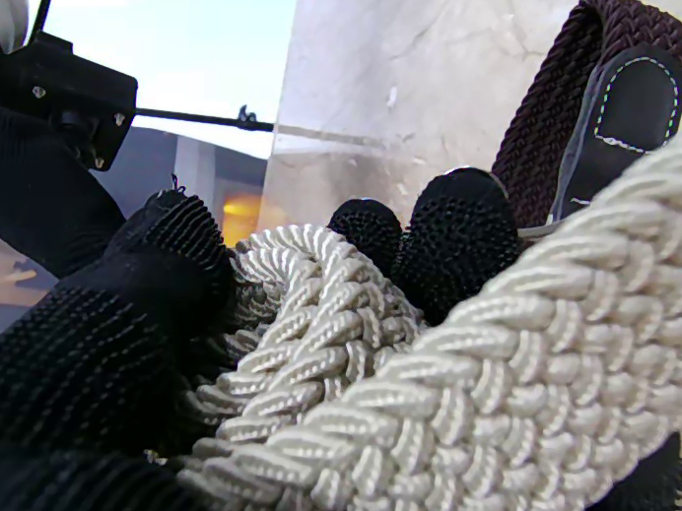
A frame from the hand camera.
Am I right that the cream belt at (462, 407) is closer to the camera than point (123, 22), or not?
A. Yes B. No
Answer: A
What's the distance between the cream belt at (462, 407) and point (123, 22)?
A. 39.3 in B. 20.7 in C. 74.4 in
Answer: A
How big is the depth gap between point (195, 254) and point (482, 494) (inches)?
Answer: 0.8 in
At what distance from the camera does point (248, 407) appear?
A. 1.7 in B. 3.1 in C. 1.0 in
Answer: B
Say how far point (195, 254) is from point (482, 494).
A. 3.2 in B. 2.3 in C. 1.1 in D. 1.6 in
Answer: B
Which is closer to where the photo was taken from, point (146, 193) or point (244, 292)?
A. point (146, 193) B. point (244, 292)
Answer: B
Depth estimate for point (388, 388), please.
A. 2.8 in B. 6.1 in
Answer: A
